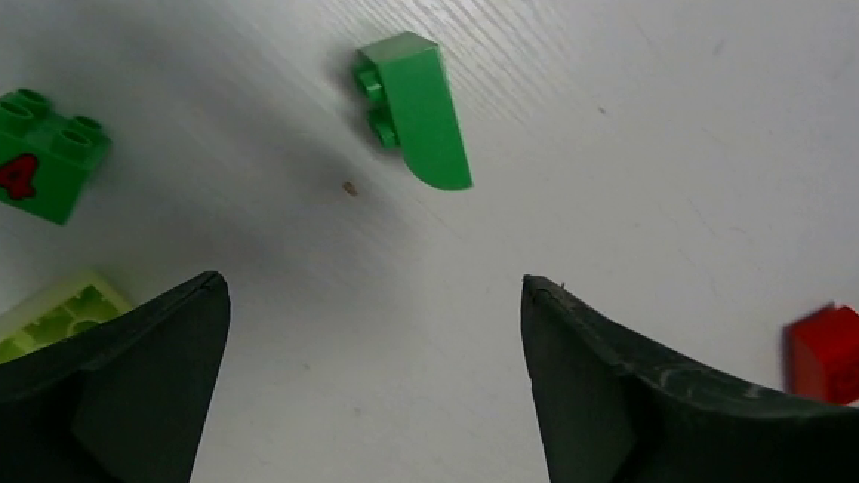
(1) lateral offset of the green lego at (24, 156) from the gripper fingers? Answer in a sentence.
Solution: In the left-right direction, the green lego at (24, 156) is displaced from the claw by 9.3 cm to the left.
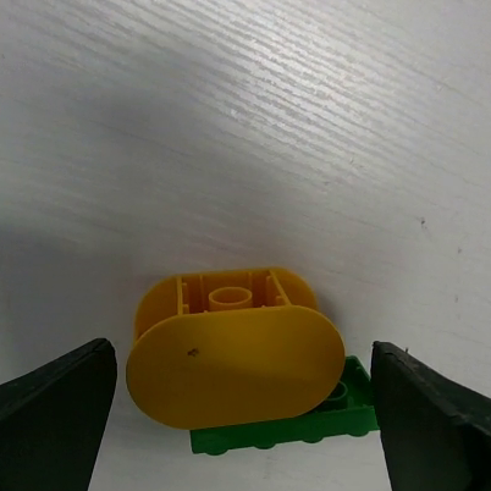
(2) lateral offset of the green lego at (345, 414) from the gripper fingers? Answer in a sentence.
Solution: In the left-right direction, the green lego at (345, 414) is displaced from the claw by 3.3 cm to the right.
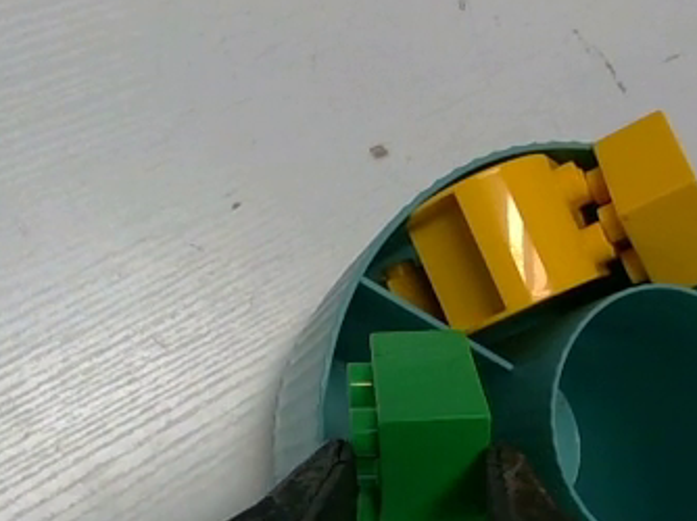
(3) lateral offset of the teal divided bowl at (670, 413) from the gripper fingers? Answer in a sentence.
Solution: In the left-right direction, the teal divided bowl at (670, 413) is displaced from the claw by 6.5 cm to the right.
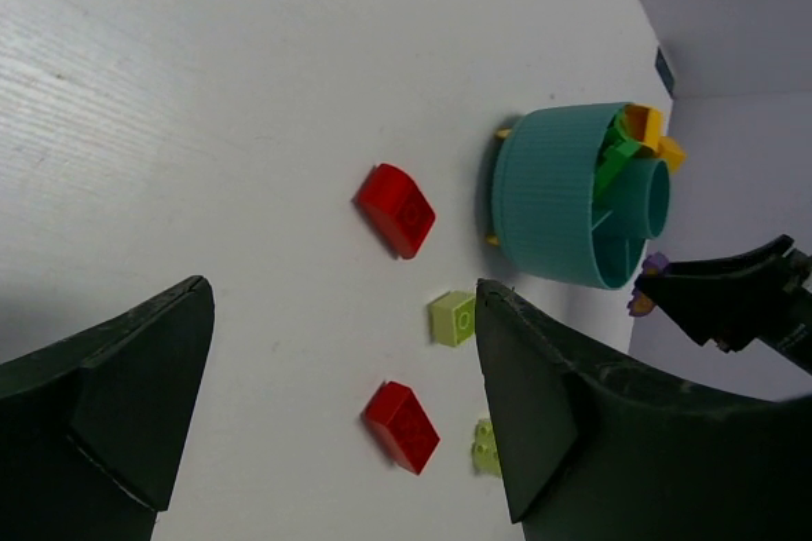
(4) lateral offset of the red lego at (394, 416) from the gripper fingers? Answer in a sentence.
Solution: In the left-right direction, the red lego at (394, 416) is displaced from the claw by 2.7 cm to the right.
